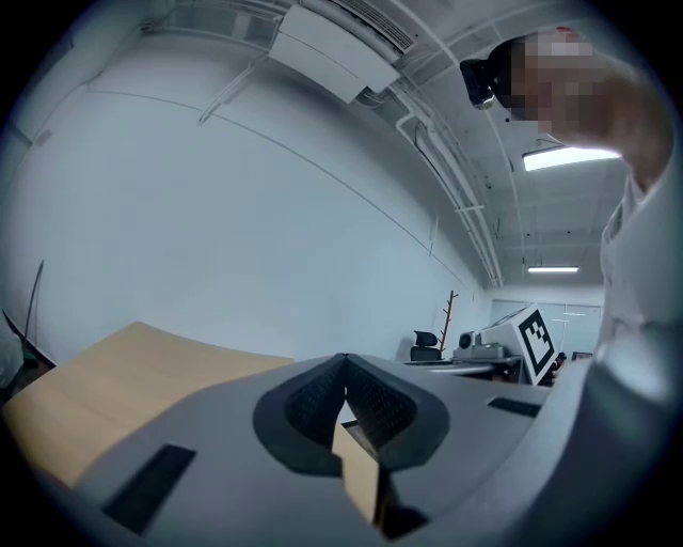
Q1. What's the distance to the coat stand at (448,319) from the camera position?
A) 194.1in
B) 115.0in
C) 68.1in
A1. C

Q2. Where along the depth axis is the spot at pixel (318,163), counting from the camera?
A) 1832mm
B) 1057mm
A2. B

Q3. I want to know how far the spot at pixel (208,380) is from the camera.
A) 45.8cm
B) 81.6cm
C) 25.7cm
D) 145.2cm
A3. A

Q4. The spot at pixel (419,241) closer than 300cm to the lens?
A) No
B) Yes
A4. B

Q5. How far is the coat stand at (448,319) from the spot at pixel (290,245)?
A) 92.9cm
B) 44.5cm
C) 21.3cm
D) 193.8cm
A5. D

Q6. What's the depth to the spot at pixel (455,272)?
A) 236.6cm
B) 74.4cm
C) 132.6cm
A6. A

